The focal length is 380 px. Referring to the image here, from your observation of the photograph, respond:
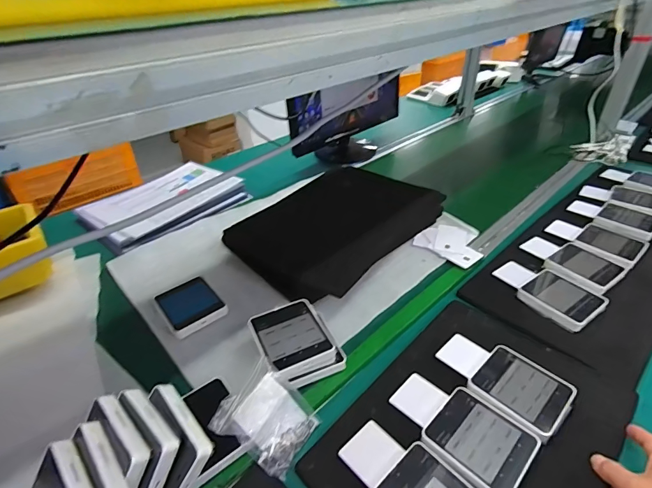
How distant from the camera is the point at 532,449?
15.40 inches

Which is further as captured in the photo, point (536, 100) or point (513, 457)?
point (536, 100)

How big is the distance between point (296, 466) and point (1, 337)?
1.453ft

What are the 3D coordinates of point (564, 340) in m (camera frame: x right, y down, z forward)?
(0.330, 0.133, 0.518)

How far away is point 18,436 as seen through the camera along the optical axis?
1.355 feet

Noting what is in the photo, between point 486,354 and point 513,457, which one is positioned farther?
point 486,354

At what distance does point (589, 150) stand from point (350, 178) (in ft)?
2.402

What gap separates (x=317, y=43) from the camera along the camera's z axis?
0.292m

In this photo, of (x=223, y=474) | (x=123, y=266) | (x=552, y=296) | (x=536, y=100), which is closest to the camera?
(x=223, y=474)

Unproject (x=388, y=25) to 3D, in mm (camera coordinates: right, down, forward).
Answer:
(57, -197, 338)

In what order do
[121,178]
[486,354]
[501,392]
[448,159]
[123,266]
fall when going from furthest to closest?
[121,178]
[448,159]
[123,266]
[486,354]
[501,392]

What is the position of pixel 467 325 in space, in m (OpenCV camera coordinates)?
(0.206, 0.118, 0.546)

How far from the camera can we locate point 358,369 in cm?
50.0

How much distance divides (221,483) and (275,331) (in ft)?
0.555

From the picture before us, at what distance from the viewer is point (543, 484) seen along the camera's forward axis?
0.376 m

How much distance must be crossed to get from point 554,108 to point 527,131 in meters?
0.154

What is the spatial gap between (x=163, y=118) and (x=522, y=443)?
45.4cm

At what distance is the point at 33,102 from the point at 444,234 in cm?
64.0

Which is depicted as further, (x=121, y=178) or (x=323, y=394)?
(x=121, y=178)

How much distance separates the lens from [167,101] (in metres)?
0.234

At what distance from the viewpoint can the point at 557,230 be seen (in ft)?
2.377

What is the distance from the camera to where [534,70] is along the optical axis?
172.4 cm

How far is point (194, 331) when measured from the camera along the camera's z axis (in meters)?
0.541
